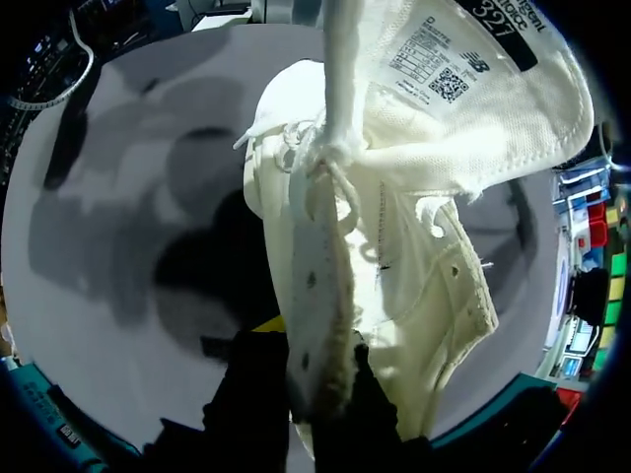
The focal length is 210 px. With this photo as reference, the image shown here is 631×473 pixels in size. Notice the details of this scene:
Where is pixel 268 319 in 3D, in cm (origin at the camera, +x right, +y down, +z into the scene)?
(-2.9, 6.1, 14.2)

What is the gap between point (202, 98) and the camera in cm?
14.9

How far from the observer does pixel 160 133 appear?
140mm

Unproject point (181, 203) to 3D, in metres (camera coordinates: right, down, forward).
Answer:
(-0.098, -0.025, 0.140)

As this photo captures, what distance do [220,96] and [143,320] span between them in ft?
0.70

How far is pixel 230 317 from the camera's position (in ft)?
0.45

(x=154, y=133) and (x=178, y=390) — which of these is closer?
(x=178, y=390)

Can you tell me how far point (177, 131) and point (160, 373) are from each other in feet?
0.71

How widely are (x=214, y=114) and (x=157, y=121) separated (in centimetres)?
6.4

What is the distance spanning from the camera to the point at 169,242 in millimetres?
135

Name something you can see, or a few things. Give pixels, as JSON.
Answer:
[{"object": "shoe", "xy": [414, 197]}, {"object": "tongue", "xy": [463, 89]}]

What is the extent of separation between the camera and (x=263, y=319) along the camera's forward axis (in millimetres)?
141

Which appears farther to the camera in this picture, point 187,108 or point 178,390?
point 187,108

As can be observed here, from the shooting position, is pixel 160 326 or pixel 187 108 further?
pixel 187 108

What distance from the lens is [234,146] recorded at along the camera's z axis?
150mm

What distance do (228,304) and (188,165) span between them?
0.11m

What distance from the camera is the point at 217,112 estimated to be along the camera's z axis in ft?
0.49

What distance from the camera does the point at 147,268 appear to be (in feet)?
0.42
